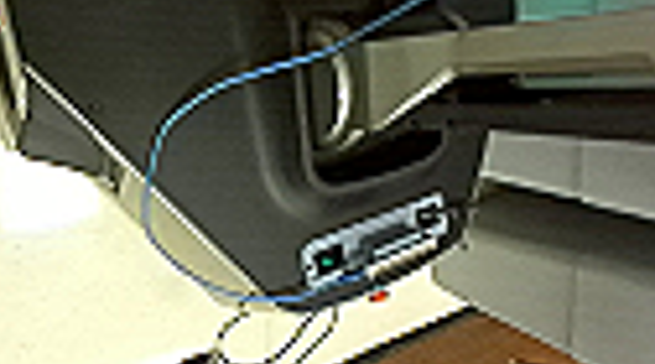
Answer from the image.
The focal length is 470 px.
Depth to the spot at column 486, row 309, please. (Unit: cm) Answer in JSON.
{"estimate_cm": 111.8}
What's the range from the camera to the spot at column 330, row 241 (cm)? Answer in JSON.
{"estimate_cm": 52.2}
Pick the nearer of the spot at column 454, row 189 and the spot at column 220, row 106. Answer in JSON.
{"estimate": "spot at column 220, row 106"}
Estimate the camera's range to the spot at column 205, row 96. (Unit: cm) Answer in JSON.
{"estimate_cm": 42.6}
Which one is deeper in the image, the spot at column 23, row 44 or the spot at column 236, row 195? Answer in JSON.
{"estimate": "spot at column 236, row 195"}
